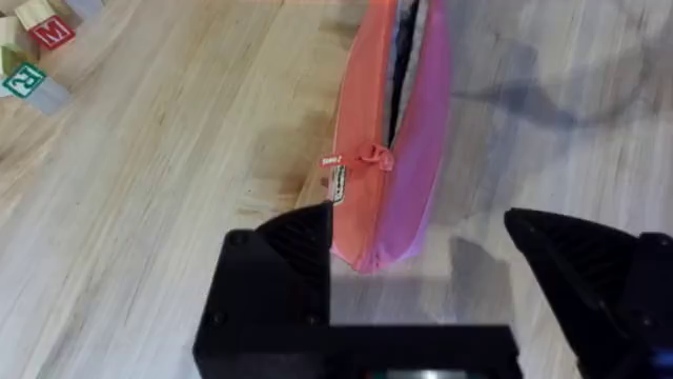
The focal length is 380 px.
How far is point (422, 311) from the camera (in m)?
0.302
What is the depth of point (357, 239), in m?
0.268
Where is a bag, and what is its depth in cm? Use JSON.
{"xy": [384, 162], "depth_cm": 23.4}
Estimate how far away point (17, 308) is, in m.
0.310
